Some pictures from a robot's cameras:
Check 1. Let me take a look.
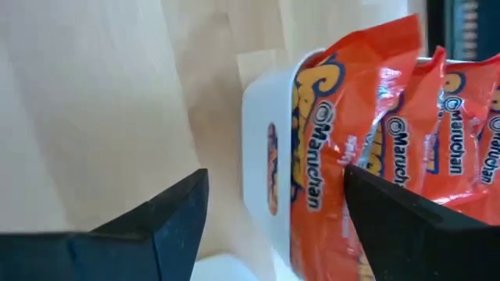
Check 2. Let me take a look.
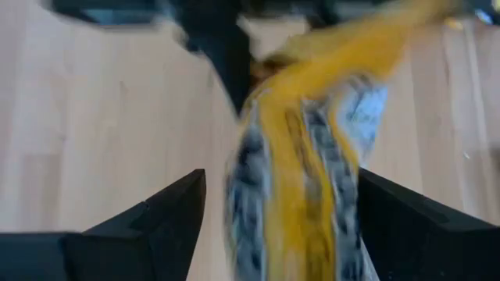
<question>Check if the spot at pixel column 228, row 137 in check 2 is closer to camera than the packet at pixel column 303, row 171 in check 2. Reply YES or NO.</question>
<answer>NO.</answer>
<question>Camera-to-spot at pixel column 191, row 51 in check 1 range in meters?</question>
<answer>0.183 meters.</answer>
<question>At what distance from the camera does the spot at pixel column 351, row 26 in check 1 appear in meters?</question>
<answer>0.242 meters.</answer>
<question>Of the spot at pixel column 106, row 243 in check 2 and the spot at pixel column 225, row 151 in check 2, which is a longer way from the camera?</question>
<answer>The spot at pixel column 225, row 151 in check 2.</answer>
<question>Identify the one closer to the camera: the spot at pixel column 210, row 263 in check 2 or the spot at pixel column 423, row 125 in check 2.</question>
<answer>The spot at pixel column 210, row 263 in check 2.</answer>
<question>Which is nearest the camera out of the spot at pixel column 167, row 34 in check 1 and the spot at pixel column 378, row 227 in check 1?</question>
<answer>The spot at pixel column 378, row 227 in check 1.</answer>
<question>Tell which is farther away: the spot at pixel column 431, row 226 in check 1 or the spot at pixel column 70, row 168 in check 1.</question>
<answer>The spot at pixel column 70, row 168 in check 1.</answer>
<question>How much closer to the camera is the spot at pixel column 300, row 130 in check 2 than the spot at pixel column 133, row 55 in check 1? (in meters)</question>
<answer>0.083 meters.</answer>
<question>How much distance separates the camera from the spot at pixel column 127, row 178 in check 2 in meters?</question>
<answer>0.240 meters.</answer>
